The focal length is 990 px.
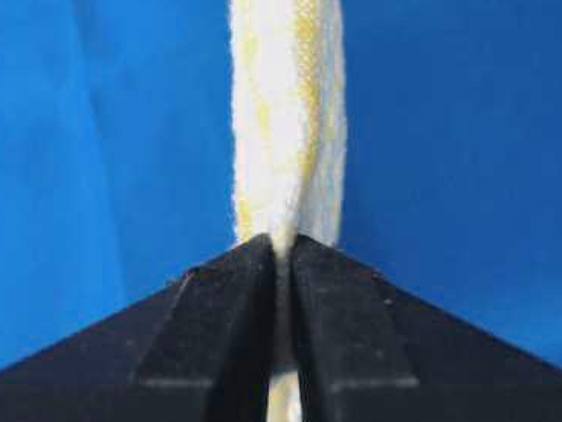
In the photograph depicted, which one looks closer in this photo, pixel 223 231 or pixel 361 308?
pixel 361 308

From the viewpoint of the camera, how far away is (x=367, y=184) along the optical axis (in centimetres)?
30.9

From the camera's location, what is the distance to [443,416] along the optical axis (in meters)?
0.081

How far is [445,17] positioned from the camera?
1.059ft

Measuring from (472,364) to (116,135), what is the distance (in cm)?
25.7

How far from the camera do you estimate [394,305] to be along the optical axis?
0.372 ft

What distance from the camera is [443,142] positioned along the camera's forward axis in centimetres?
30.7

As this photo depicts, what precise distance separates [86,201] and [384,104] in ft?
0.337

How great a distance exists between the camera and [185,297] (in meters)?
0.119

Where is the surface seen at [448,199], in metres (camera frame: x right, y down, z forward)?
(0.051, -0.003, 0.301)

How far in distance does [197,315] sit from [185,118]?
22.6cm

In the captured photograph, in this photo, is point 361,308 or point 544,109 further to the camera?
point 544,109

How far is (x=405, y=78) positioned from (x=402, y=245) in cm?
5.6

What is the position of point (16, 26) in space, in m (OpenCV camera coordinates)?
(-0.097, -0.067, 0.365)

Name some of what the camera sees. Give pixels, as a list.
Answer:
- yellow towel (283, 43)

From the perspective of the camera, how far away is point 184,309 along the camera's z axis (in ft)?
0.371

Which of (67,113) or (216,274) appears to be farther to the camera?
(67,113)

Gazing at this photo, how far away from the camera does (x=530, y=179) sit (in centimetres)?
29.6
